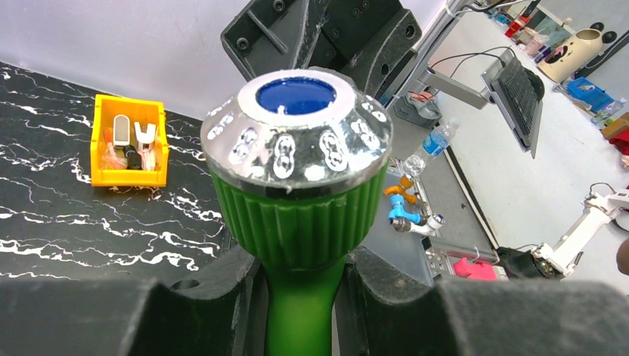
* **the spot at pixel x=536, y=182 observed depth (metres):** 2.18
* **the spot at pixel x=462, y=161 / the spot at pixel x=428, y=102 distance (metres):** 0.65
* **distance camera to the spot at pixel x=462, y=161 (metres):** 2.86
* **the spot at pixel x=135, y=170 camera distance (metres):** 0.58
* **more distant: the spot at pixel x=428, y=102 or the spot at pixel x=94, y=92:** spot at pixel x=428, y=102
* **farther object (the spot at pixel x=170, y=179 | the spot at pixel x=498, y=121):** spot at pixel x=498, y=121
